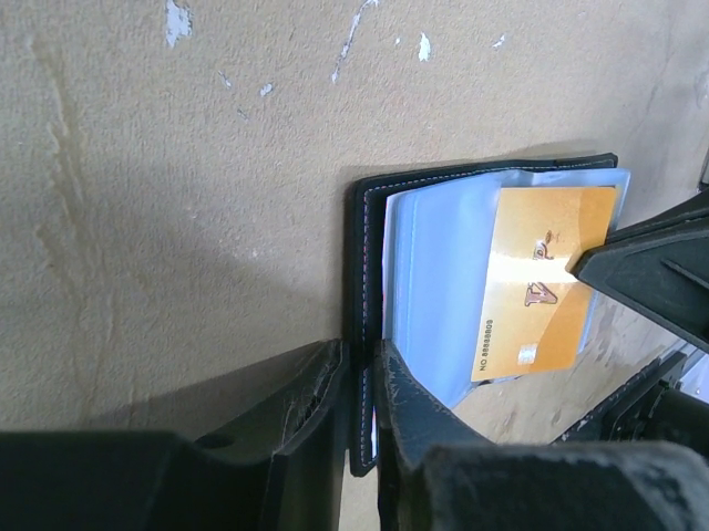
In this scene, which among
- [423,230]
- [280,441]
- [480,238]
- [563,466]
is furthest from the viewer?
[480,238]

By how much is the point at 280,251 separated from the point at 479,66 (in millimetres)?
91

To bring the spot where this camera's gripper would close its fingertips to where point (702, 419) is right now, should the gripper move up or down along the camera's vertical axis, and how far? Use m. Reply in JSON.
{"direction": "down", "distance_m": 0.111}

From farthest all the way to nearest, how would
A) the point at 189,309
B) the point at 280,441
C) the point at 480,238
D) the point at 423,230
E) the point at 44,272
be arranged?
the point at 480,238
the point at 423,230
the point at 189,309
the point at 44,272
the point at 280,441

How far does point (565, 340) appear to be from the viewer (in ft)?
0.703

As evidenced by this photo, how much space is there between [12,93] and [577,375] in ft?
1.095

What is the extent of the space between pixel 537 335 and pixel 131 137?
17.6 cm

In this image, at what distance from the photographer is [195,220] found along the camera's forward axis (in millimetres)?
110

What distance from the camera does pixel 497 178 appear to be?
169 millimetres

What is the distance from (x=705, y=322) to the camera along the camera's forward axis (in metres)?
0.199

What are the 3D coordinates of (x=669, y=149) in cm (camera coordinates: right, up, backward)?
(20.6, 7.6, -29.6)

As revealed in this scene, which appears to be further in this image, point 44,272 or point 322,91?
point 322,91

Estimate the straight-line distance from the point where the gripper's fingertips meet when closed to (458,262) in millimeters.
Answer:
47

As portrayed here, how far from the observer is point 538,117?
7.34 inches

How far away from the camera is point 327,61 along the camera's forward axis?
11.9cm

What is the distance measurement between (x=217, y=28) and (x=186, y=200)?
37mm

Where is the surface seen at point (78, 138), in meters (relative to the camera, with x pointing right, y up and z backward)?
(-0.051, 0.023, -0.091)

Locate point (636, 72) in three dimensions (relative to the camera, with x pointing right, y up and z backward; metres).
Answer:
(0.143, 0.098, -0.231)

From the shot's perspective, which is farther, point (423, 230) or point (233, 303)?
point (423, 230)

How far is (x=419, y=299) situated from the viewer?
0.516ft

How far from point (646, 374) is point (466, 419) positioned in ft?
1.003

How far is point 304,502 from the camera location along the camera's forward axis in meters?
0.068

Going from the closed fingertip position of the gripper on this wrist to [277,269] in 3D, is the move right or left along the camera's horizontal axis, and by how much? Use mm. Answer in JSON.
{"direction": "left", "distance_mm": 23}

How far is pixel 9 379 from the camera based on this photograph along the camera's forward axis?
97 mm

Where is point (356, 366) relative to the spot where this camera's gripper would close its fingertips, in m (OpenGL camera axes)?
(-0.002, -0.007, -0.009)

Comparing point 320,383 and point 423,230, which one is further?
point 423,230
